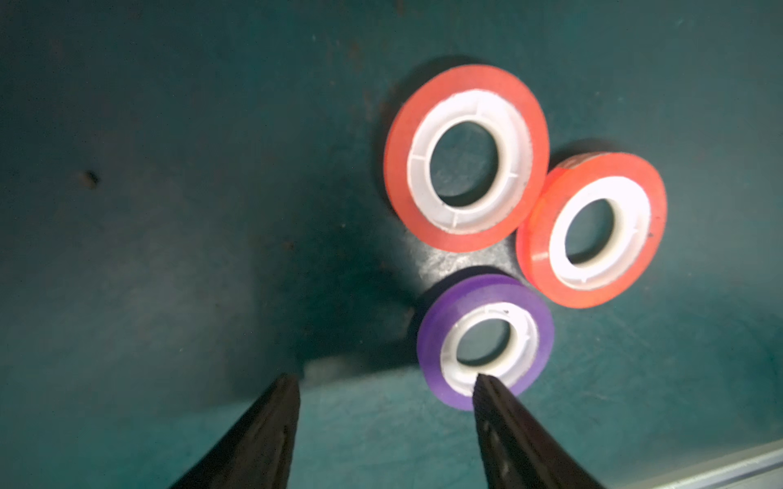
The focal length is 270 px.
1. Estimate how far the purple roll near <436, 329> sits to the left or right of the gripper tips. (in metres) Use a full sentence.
The lateral offset of the purple roll near <436, 329> from the gripper fingertips is 0.017m to the right.
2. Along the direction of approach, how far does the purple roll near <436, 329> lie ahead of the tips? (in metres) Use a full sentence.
For the fingertips to be even with the purple roll near <436, 329>, the arm must advance 0.010m.
